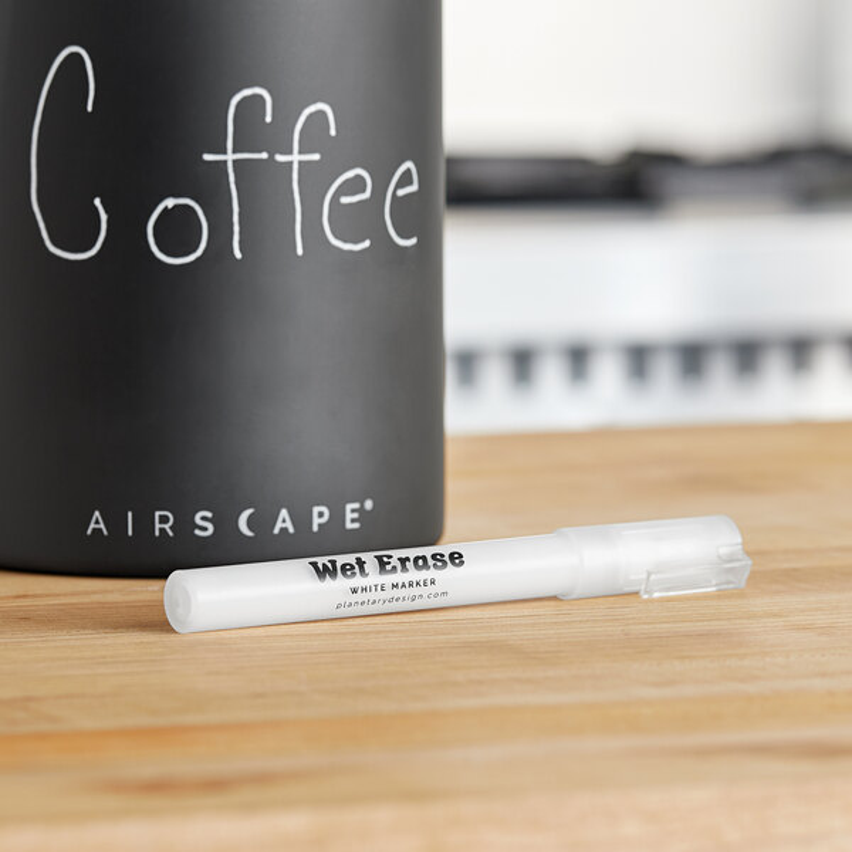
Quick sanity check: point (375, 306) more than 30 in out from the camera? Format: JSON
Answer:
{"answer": false}
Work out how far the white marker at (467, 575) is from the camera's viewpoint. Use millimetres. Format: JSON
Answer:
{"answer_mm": 399}
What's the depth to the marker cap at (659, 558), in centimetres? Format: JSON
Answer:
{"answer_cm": 41}
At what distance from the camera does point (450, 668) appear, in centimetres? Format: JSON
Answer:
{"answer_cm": 36}
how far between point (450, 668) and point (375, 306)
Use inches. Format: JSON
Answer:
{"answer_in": 4}
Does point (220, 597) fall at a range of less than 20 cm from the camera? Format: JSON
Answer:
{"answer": false}
